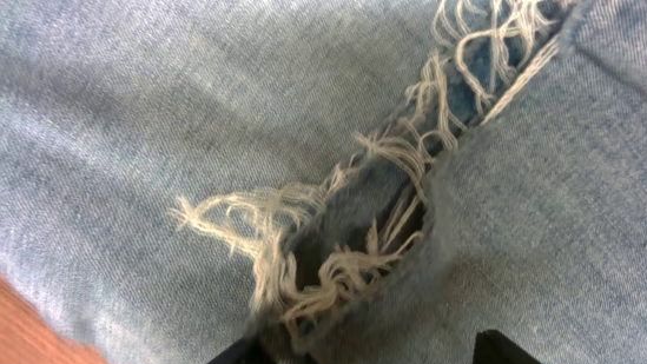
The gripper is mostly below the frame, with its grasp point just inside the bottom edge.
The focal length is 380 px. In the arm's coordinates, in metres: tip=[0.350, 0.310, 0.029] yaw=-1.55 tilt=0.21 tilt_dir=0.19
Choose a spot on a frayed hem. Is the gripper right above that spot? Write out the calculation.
Frayed hem: pixel (355, 240)
Going straight down, the gripper lands at: (376, 303)
Error right in the picture ≈ -0.007 m
Error up in the picture ≈ 0.020 m
Picture right, in the arm's axes = (cos(yaw), sin(yaw)) = (cos(-1.55), sin(-1.55)) = (0.021, -1.000)
Picture up, in the arm's axes = (-sin(yaw), cos(yaw)) = (1.000, 0.021)
Move = error right × picture right + error up × picture up = -0.007 × (0.021, -1.000) + 0.020 × (1.000, 0.021) = (0.020, 0.007) m
Target = tip + move = (0.350, 0.310) + (0.020, 0.007) = (0.370, 0.317) m
Length of the move = √(0.020² + 0.007²) = 0.021 m
Lined up (within 0.02 m)? 0.021 ≥ 0.02, so no
